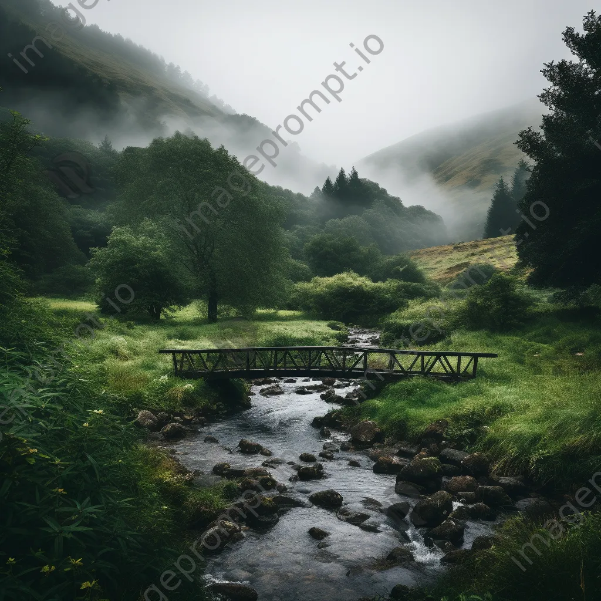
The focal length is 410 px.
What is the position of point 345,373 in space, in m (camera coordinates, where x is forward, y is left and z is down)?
(19.00, -2.07, 3.36)

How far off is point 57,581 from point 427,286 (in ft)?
150

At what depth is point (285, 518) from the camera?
9945mm

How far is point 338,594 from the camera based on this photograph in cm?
725

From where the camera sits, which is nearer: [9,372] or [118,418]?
[9,372]

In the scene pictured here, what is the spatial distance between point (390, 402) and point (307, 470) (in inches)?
232

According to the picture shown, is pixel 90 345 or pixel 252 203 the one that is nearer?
pixel 90 345

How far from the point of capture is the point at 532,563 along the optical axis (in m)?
5.80

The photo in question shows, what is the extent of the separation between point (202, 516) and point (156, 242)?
85.9ft

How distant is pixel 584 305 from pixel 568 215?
6640 mm

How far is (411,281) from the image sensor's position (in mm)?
51562

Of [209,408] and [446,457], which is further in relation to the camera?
[209,408]

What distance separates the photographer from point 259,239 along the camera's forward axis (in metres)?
34.8

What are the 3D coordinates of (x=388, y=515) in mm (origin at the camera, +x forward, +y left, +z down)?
(10039, -2133, 5214)

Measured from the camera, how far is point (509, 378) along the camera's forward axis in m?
17.6

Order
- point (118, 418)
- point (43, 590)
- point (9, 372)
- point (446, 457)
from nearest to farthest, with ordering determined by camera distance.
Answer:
point (43, 590) → point (9, 372) → point (118, 418) → point (446, 457)

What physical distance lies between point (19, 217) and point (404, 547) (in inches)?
1766

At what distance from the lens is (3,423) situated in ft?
16.6

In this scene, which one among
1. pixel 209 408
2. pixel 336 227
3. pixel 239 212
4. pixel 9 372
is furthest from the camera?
pixel 336 227

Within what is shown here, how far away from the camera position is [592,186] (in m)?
20.4

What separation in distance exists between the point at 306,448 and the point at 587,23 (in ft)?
80.0

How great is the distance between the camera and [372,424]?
1538 centimetres

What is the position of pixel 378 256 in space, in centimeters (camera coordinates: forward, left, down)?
(6259, -1187, -663)
